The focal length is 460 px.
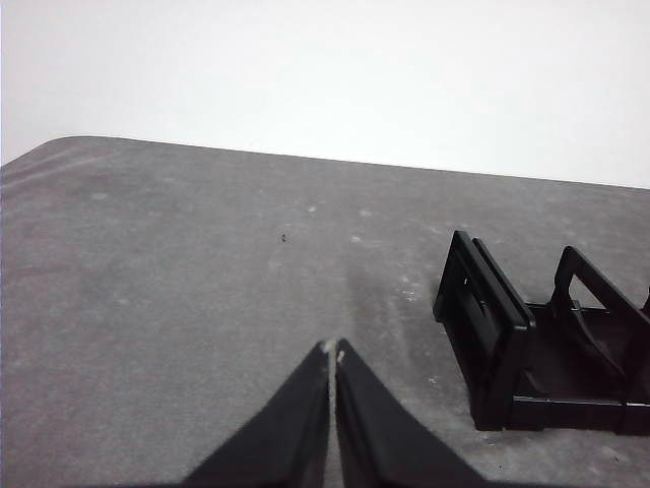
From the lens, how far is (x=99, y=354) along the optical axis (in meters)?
0.303

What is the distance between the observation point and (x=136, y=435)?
0.253 m

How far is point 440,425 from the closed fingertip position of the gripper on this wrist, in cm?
18.8

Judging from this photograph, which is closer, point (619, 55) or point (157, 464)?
point (157, 464)

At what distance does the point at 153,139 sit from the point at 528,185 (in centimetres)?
57.3

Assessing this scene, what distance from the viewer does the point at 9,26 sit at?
0.625 meters

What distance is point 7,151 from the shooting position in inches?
27.85

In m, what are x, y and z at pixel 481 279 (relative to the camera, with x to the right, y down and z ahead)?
(0.096, 0.022, 0.296)

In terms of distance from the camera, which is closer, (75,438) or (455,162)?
(75,438)

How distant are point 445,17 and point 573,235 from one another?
1.094ft

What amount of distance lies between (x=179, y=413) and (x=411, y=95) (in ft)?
1.814

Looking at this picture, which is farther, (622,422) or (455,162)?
(455,162)

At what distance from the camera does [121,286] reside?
0.371m

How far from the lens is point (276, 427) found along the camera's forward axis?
3.18 inches

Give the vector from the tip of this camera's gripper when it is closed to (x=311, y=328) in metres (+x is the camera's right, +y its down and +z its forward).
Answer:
(-0.017, 0.034, 0.225)

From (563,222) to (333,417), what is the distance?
0.449 meters

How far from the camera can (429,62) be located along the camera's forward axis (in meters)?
0.653

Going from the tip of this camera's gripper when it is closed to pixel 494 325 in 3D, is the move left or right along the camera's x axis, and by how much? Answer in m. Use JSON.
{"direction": "right", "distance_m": 0.101}

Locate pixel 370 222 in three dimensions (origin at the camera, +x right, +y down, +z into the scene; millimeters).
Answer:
(43, -26, 529)

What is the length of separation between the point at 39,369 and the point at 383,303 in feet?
0.813

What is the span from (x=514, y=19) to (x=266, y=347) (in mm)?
566

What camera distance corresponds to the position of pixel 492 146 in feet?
2.334

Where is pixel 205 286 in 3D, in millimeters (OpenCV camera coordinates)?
(-105, 35, 383)

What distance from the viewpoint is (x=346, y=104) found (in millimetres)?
679

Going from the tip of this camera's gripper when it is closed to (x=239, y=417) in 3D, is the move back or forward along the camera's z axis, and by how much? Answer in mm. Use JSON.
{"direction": "forward", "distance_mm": 147}

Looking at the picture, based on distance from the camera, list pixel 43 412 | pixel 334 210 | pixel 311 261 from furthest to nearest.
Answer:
pixel 334 210
pixel 311 261
pixel 43 412

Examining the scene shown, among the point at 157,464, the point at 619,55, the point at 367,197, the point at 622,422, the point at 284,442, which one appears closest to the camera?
the point at 284,442
